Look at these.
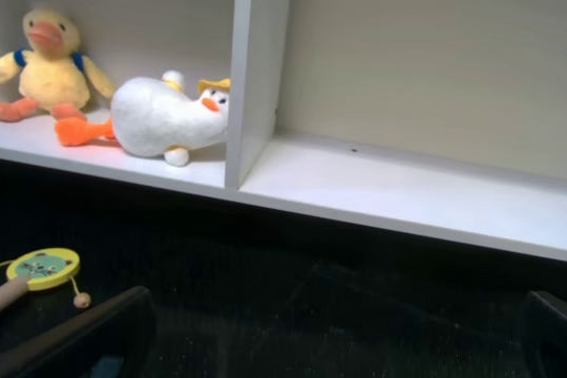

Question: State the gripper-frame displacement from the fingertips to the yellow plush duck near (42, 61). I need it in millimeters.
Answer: 309 millimetres to the left, 23 millimetres up, 318 millimetres forward

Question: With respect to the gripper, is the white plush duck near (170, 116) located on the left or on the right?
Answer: left

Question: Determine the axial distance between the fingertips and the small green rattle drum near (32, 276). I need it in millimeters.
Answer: 139 millimetres

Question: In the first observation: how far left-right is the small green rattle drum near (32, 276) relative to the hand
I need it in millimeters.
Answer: 241 millimetres to the left

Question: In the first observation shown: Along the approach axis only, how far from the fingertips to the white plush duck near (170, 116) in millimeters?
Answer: 232 millimetres

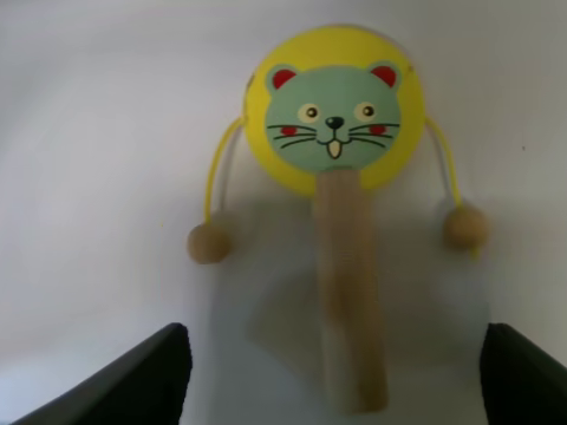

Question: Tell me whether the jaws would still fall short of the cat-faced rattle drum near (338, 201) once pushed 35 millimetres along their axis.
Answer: no

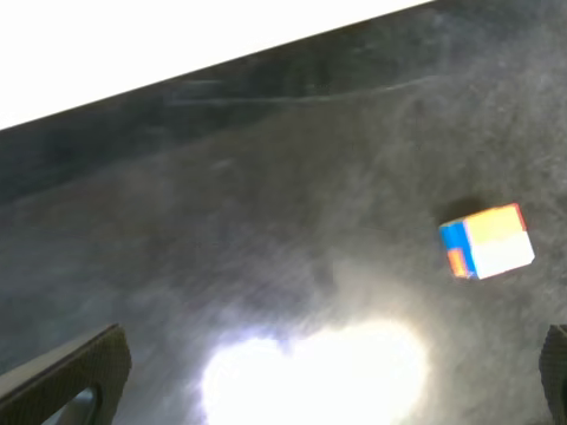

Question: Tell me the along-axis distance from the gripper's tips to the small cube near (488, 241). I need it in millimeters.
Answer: 215 millimetres

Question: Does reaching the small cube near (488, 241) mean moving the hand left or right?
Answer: right

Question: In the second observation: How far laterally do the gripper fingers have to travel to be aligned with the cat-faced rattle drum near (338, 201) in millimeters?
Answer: 7 millimetres to the right

